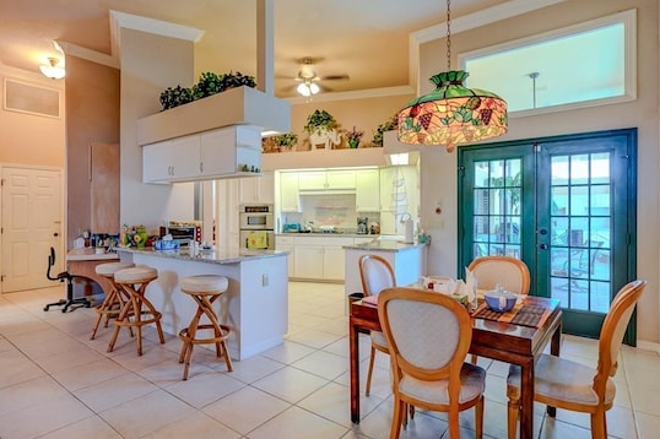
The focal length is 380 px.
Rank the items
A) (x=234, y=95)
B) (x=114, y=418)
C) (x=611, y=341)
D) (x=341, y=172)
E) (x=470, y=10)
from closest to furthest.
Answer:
(x=611, y=341), (x=114, y=418), (x=234, y=95), (x=470, y=10), (x=341, y=172)

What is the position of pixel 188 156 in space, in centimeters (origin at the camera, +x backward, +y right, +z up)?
(-414, -159, 71)

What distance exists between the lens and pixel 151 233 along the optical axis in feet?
15.4

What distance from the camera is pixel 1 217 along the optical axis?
5751 millimetres

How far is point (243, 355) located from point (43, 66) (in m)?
5.37

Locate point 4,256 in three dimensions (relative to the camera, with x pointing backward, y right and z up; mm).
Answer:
(-5801, -5194, -596)

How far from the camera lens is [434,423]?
2411 millimetres

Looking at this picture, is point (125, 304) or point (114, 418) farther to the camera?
point (125, 304)

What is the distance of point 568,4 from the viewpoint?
13.2ft

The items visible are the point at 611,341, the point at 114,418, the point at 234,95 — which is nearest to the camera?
the point at 611,341

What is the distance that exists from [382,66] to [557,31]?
101 inches

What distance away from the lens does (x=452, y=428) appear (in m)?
1.84

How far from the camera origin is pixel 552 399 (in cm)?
196

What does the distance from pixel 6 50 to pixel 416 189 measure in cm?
663

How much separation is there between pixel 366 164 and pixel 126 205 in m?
3.87

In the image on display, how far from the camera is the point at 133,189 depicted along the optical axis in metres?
4.60

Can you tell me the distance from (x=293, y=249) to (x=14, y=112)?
5104 millimetres

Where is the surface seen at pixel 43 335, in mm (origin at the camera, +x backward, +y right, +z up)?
(-3899, -3041, -1228)

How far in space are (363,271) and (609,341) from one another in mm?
1521

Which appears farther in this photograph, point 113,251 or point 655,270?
point 113,251

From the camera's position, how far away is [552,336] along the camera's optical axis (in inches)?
101

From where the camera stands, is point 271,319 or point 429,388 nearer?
point 429,388

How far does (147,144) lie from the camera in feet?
14.9
